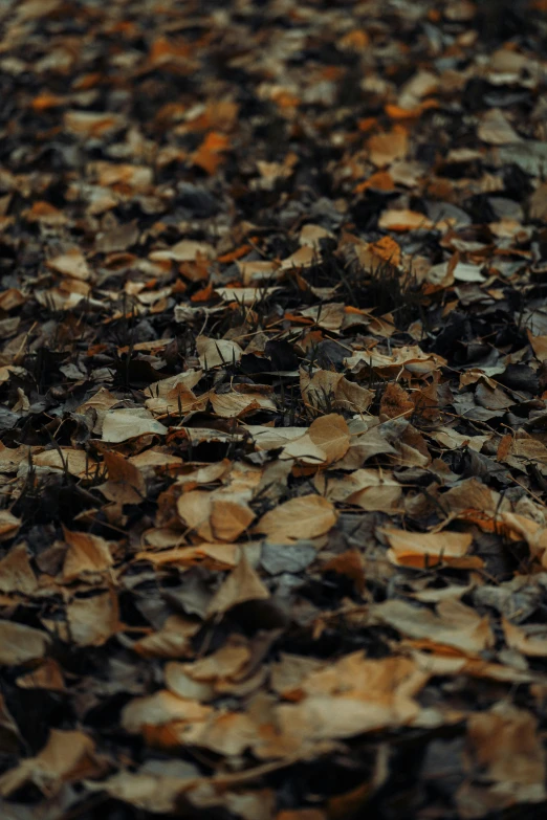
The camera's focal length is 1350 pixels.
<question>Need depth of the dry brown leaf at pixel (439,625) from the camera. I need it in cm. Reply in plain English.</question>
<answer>The dry brown leaf at pixel (439,625) is at a depth of 80.4 cm.</answer>
